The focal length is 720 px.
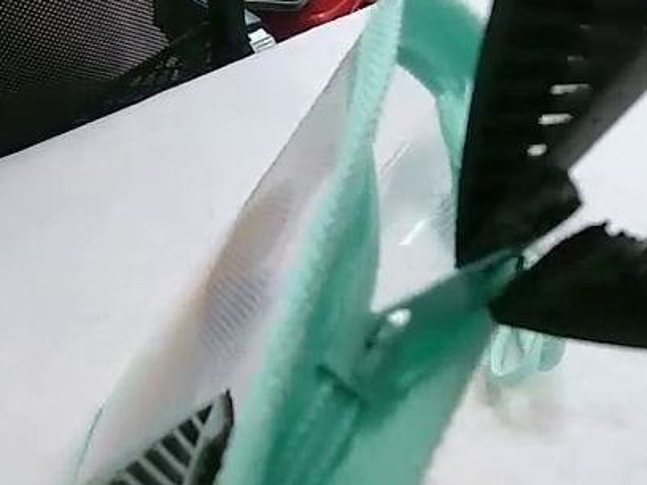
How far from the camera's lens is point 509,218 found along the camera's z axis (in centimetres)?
12.2

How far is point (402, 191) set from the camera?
34.4 centimetres

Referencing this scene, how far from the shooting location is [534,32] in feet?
0.341

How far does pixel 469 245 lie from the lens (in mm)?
129

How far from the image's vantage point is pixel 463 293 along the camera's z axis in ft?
0.429

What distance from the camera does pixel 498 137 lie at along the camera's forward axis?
118 millimetres

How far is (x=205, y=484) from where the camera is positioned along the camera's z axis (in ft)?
0.342

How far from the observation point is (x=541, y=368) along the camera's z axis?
0.878 ft

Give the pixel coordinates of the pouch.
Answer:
(306, 253)
